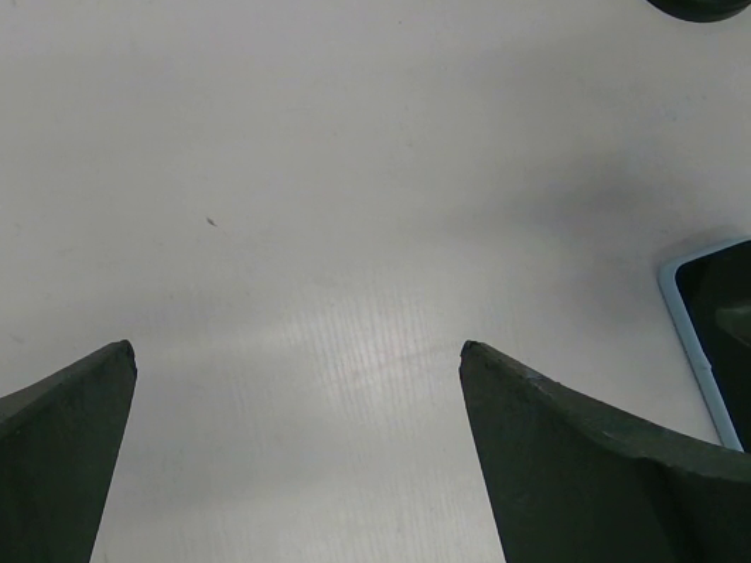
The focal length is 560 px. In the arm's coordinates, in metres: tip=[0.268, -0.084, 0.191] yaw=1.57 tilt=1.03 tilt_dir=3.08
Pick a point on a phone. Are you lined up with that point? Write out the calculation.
Phone: at (706, 285)
Spot straight below the gripper: (272, 363)
Offset right in the image: about 0.275 m
Offset up in the image: about 0.048 m
Image right, in the arm's axes = (cos(yaw), sin(yaw)) = (cos(1.57), sin(1.57)) = (0.001, 1.000)
Image up, in the arm's axes = (-sin(yaw), cos(yaw)) = (-1.000, 0.001)
Move = offset right * image right + offset up * image up = 0.275 * (0.001, 1.000) + 0.048 * (-1.000, 0.001) = (-0.048, 0.275) m
Goal = tip + move = (0.268, -0.084) + (-0.048, 0.275) = (0.220, 0.191) m
Length of the move = sqrt((-0.048)^2 + 0.275^2) = 0.279 m
Lined up (within 0.02 m)? 0.279 >= 0.02, so no
